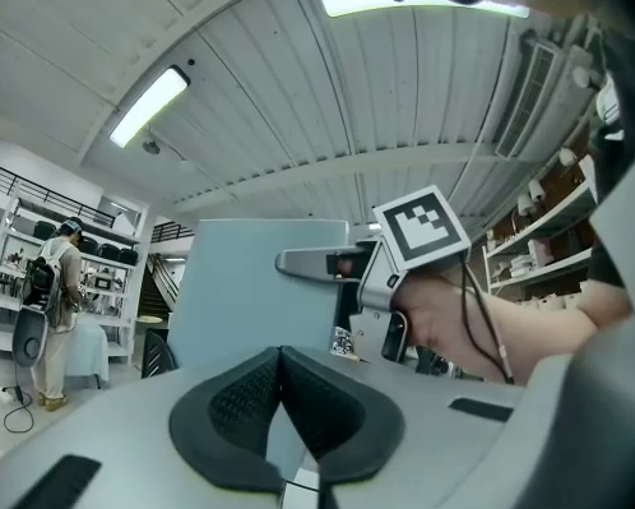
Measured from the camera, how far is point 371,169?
7.340 ft

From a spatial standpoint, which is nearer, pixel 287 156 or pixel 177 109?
pixel 177 109

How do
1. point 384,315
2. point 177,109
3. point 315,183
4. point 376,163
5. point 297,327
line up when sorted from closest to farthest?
1. point 384,315
2. point 297,327
3. point 177,109
4. point 376,163
5. point 315,183

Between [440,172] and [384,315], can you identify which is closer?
[384,315]

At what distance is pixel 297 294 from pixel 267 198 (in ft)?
10.392

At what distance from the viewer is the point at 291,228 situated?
231 millimetres

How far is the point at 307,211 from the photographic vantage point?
354.7 centimetres

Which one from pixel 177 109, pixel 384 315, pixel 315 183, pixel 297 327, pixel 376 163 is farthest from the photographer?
pixel 315 183

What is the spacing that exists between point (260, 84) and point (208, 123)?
0.721 meters

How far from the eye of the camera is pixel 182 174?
2.281 metres

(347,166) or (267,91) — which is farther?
(347,166)

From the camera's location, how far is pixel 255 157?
85.25 inches

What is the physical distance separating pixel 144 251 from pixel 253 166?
87.92 inches

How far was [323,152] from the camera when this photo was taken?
215.5 centimetres

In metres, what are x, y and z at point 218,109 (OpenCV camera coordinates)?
(-0.891, -1.432, 1.434)

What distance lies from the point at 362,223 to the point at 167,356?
4.126m

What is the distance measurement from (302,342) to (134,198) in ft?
12.554

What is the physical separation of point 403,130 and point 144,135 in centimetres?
293.3

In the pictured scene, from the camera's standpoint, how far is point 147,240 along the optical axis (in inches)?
99.16

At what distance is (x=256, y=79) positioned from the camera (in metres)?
1.229

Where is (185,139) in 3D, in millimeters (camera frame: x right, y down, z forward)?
(-1473, -1369, 1701)

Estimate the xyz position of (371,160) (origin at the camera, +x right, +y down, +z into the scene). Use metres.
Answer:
(0.660, -1.095, 2.147)

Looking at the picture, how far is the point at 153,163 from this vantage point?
1947 millimetres
